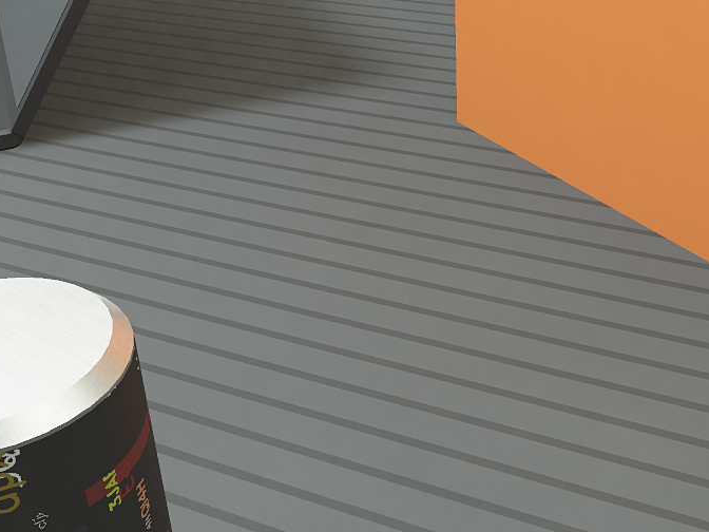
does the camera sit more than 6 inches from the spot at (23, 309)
yes
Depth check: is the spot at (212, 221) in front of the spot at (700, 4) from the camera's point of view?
no
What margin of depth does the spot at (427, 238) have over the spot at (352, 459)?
about 5.2 inches
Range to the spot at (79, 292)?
about 10.5 inches
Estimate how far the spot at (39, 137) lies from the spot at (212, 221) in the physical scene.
about 6.3 inches
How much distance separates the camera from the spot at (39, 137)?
about 25.8 inches
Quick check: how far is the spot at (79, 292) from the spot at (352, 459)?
about 6.2 inches
